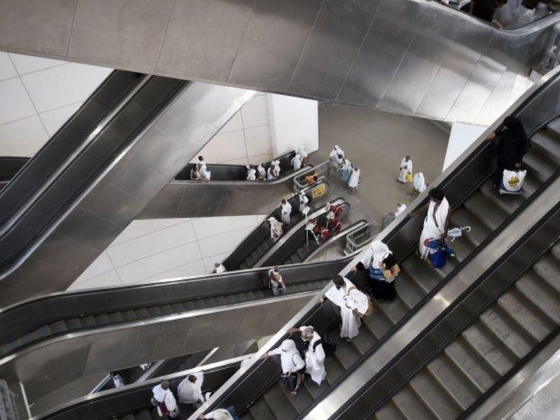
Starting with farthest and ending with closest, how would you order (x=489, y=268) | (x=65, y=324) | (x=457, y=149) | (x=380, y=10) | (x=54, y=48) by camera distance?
(x=457, y=149), (x=65, y=324), (x=380, y=10), (x=489, y=268), (x=54, y=48)

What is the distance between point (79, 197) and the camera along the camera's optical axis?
28.3 feet

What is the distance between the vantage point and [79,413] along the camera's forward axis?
7.53m

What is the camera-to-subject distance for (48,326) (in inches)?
327

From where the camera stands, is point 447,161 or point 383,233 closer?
point 383,233

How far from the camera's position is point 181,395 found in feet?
26.1

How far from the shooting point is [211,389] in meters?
8.70

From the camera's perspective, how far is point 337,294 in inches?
241

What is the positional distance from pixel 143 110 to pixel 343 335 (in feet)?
16.7

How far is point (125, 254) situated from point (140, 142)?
7103 millimetres

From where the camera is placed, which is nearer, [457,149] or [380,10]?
[380,10]

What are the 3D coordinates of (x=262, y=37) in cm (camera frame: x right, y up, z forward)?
(-21, 207, 609)

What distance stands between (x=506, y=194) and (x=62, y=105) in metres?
9.99

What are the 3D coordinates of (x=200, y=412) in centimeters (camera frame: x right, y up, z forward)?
(-103, -265, 662)

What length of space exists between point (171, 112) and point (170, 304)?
3.72 meters

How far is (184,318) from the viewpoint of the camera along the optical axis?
8.98 metres

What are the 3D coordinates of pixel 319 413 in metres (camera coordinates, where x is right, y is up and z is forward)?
(0.45, -2.33, 5.78)

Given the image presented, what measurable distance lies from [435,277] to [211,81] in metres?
3.64

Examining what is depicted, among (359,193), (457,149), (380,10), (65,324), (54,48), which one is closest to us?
(54,48)

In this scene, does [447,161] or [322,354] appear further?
[447,161]

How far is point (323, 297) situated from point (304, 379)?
111cm

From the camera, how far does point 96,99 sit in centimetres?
910

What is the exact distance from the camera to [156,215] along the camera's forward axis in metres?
13.0
